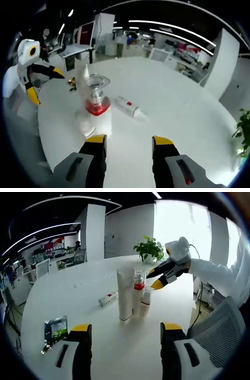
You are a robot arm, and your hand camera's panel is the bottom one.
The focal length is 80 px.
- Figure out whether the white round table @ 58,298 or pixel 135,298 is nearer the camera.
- pixel 135,298
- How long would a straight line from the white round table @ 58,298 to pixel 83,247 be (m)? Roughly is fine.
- approximately 2.93 m
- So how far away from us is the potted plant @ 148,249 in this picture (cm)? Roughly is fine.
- approximately 89 cm
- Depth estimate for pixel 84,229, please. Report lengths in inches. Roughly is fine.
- approximately 82 in
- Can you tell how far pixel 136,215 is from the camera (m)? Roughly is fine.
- approximately 2.11 m
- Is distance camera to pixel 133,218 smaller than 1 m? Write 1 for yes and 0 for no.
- 0
